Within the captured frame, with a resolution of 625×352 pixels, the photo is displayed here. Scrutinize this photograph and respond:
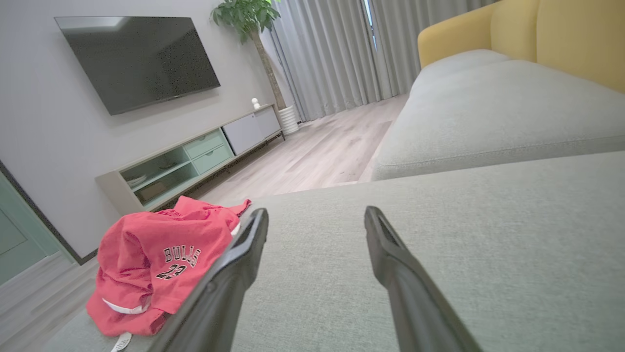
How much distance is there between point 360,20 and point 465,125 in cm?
330.9

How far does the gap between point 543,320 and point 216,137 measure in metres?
2.498

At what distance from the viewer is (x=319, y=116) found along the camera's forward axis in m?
3.964

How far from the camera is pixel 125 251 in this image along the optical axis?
357 mm

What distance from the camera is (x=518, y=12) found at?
47.98 inches

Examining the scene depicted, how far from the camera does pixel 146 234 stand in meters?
0.344

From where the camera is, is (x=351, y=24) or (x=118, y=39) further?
(x=351, y=24)

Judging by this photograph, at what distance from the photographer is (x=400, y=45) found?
9.986 feet

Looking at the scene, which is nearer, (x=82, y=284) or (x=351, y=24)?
(x=82, y=284)

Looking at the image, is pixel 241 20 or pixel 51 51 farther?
pixel 241 20

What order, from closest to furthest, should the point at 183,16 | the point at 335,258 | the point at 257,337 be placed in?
the point at 257,337, the point at 335,258, the point at 183,16

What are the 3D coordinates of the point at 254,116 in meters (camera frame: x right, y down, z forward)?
(-0.669, -0.901, 2.725)

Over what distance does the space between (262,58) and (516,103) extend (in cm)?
323.8

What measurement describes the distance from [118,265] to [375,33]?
368.7cm

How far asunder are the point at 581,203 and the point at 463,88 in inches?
30.68

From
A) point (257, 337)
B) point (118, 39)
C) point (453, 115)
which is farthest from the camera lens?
point (118, 39)

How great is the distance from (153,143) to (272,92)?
78.79 inches

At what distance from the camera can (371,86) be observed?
342.3 cm

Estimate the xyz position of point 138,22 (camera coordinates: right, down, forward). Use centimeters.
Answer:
(-151.7, -150.9, 200.3)

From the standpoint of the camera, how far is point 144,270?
0.365 metres

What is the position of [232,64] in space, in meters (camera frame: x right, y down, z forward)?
(-1.013, -1.642, 2.983)

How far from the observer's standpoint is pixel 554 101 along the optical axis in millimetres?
520

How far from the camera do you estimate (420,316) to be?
64 mm
